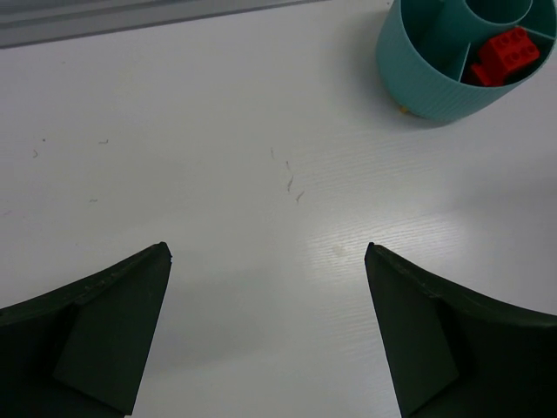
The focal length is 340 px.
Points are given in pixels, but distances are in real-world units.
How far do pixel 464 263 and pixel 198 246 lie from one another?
284 mm

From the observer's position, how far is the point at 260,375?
13.31 inches

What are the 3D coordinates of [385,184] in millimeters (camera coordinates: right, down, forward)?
(114, -28, 375)

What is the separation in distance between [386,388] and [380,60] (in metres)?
0.34

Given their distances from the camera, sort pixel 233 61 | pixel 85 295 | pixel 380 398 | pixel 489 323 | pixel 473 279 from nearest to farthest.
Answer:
pixel 489 323
pixel 85 295
pixel 380 398
pixel 473 279
pixel 233 61

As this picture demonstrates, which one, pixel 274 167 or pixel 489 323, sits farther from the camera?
pixel 274 167

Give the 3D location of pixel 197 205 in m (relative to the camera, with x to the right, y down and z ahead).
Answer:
(-0.090, -0.005, 0.363)

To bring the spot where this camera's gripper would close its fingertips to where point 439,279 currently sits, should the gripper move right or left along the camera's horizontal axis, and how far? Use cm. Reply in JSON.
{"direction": "right", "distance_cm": 5.3}

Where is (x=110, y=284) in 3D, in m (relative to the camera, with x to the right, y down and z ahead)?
(-0.050, 0.022, 0.098)

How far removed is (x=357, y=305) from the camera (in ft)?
1.16

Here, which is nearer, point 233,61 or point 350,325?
point 350,325

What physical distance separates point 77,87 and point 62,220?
15.0 cm

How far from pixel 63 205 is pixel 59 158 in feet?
0.17

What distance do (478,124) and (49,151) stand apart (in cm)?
48.1

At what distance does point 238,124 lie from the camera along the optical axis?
0.38 metres

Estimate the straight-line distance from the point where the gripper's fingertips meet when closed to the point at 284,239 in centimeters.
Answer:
21.2

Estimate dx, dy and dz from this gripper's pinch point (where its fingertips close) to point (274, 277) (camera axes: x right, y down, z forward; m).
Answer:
(-0.001, 0.052, 0.205)

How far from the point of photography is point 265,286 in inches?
13.86

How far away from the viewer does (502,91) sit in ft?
1.00

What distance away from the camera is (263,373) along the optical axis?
33.9cm

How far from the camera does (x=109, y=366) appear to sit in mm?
97

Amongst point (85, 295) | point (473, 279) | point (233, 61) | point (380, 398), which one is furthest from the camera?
point (233, 61)

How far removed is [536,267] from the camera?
368mm

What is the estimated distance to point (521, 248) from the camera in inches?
14.59

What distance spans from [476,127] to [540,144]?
0.08m

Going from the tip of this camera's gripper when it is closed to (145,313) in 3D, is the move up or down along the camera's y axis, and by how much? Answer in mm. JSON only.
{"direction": "down", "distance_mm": 19}
